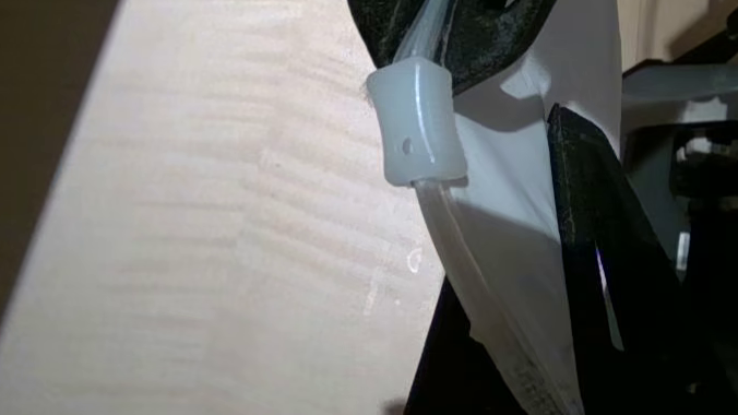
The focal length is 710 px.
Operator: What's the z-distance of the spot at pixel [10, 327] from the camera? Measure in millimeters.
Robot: The z-distance from the camera to the spot at pixel [10, 327] is 297 millimeters.
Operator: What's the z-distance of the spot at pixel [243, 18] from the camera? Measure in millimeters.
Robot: The z-distance from the camera to the spot at pixel [243, 18] is 311 millimeters.
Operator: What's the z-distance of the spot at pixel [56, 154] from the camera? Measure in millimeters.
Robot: The z-distance from the camera to the spot at pixel [56, 154] is 309 millimeters.
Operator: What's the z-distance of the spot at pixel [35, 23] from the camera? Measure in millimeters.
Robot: The z-distance from the camera to the spot at pixel [35, 23] is 322 millimeters.
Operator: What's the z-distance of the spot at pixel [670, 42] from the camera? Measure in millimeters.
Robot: The z-distance from the camera to the spot at pixel [670, 42] is 1058 millimeters.
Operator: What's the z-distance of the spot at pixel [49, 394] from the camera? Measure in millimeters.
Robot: The z-distance from the camera to the spot at pixel [49, 394] is 290 millimeters.
